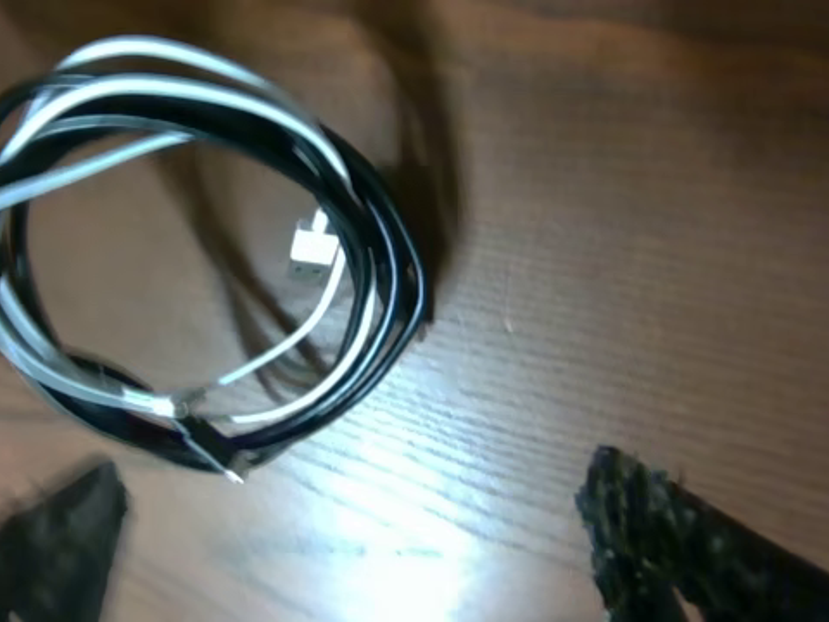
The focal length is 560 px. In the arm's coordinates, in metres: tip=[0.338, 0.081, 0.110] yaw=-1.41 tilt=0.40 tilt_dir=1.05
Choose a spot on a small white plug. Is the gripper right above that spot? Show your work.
Small white plug: at (315, 247)
Going straight down, the gripper lands at: (446, 346)
Gap right in the picture ~ -0.051 m
Gap up in the picture ~ 0.035 m
Picture right, in the arm's axes = (cos(yaw), sin(yaw)) = (cos(-1.41), sin(-1.41)) = (0.160, -0.987)
Picture up, in the arm's axes = (-sin(yaw), cos(yaw)) = (0.987, 0.160)
Move = gap right * picture right + gap up * picture up = -0.051 * (0.160, -0.987) + 0.035 * (0.987, 0.160) = (0.026, 0.056) m
Goal = tip + move = (0.338, 0.081) + (0.026, 0.056) = (0.364, 0.137) m
Length of the move = sqrt(0.026**2 + 0.056**2) = 0.062 m
Lined up (within 0.02 m)? 0.062 >= 0.02, so no
